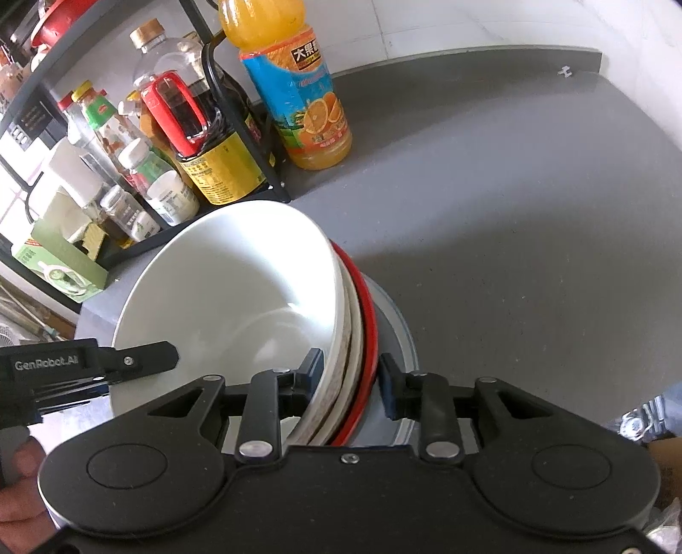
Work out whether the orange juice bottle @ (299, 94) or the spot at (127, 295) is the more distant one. The spot at (127, 295).
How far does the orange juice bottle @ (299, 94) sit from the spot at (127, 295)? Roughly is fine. 0.35 meters.
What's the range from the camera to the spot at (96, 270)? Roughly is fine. 0.39 meters.
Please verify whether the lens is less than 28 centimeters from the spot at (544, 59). No.
